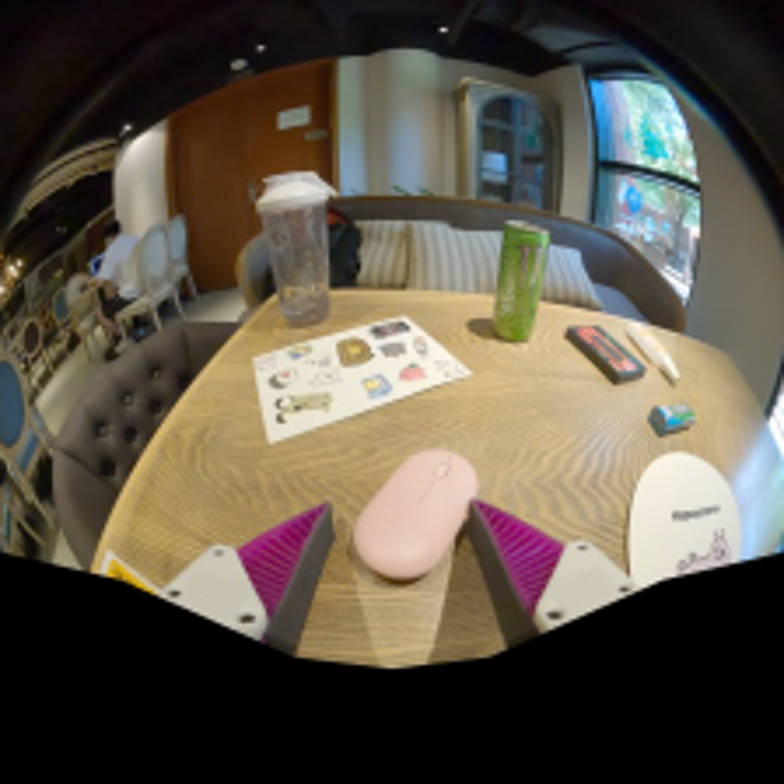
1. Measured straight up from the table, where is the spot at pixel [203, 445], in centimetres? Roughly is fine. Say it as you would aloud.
zero centimetres
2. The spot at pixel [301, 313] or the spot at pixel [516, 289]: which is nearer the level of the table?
the spot at pixel [301, 313]
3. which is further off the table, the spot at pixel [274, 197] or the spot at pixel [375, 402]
the spot at pixel [274, 197]
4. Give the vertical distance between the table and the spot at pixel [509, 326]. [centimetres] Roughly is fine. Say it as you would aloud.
two centimetres
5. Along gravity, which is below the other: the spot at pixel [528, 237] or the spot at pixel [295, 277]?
the spot at pixel [295, 277]
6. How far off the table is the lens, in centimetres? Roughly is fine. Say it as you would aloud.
twenty centimetres
